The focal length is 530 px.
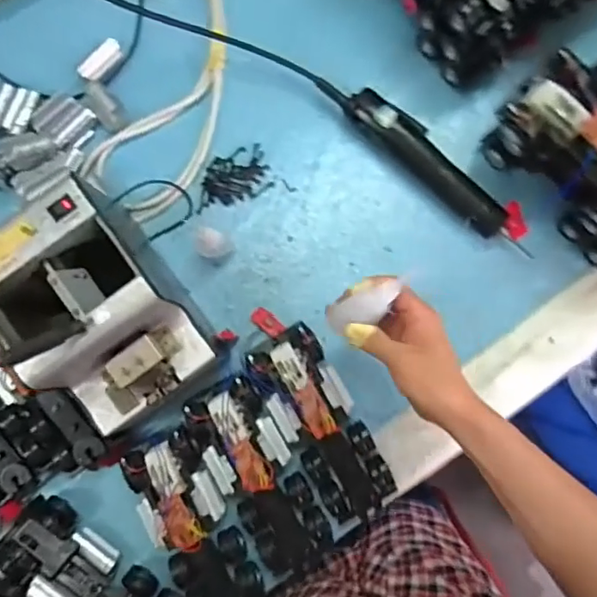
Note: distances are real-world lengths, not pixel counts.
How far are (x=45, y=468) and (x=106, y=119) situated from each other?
0.359 meters

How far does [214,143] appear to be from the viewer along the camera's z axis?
22.32 inches

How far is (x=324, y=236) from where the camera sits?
0.557 meters

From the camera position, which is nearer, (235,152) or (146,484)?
(146,484)

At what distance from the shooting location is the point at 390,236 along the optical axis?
55.3 cm

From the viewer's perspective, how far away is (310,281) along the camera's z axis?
1.813 ft

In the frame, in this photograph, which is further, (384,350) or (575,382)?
(575,382)

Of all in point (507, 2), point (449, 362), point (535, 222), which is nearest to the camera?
point (449, 362)

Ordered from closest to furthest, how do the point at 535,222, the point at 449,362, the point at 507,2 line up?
the point at 449,362, the point at 507,2, the point at 535,222

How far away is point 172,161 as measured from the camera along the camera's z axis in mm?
564

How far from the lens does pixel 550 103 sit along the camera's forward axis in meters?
0.448

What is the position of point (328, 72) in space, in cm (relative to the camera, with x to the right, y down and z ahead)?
(3.5, -25.3, 61.1)

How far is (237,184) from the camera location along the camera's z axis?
565 millimetres

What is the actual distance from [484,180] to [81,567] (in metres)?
0.564

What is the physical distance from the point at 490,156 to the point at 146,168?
357 mm

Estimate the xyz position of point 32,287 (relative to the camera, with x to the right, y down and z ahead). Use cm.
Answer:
(-23.3, -0.8, 46.7)

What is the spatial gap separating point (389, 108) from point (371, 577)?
0.479 meters

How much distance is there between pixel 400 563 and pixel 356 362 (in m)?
0.215

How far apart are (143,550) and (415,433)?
0.303 m

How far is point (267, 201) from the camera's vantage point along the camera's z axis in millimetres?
561

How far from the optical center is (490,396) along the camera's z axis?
53.3 centimetres

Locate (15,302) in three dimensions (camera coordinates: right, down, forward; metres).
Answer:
(-0.245, 0.005, 0.460)
